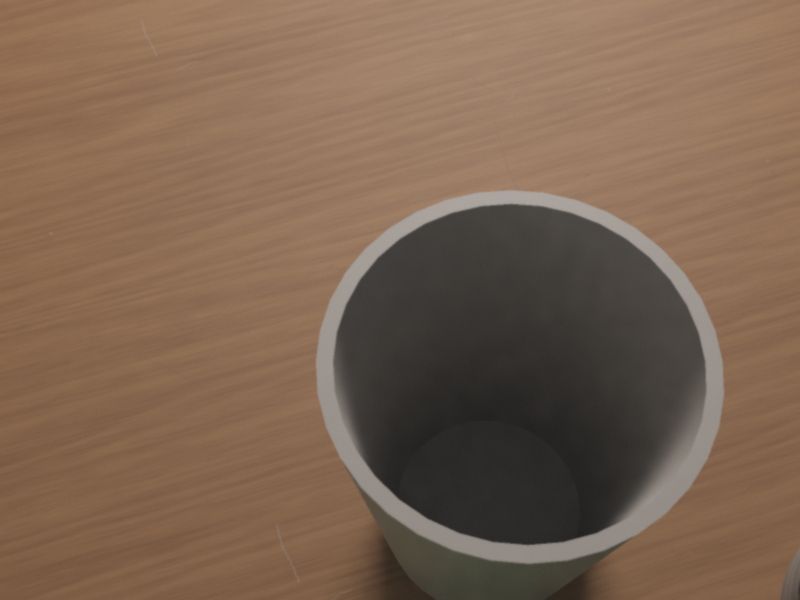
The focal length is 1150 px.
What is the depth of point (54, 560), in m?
0.276
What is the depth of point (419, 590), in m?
0.272
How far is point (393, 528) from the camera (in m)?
0.203
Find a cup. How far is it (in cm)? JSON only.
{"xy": [516, 390], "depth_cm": 27.3}
